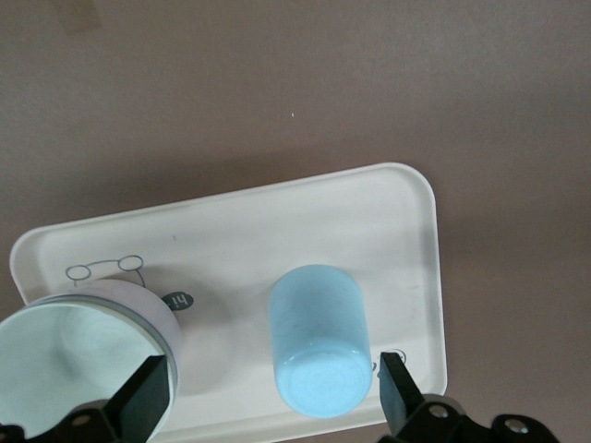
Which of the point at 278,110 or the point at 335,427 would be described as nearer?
the point at 278,110

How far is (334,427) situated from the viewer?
12.35 inches

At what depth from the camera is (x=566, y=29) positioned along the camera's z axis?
0.747 feet

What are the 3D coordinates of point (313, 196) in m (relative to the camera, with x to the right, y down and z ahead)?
(0.011, -0.021, 0.254)

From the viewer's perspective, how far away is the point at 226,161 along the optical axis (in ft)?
0.807

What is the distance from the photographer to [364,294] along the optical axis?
27.8 cm

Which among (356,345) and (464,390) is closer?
(356,345)

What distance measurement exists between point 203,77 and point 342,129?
3.80 inches

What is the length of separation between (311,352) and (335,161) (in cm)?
12.6

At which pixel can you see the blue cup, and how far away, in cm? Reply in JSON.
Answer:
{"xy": [319, 341], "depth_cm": 20.1}

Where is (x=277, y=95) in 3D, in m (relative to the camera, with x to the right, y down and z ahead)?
(-0.014, -0.085, 0.234)

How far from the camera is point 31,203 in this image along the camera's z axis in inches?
9.87

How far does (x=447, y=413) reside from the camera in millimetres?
102

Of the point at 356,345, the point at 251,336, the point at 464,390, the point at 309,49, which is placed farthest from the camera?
the point at 464,390

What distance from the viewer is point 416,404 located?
0.113 metres

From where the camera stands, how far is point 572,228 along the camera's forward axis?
0.268m

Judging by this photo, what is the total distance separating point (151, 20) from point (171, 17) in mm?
12

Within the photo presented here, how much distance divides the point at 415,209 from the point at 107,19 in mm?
236
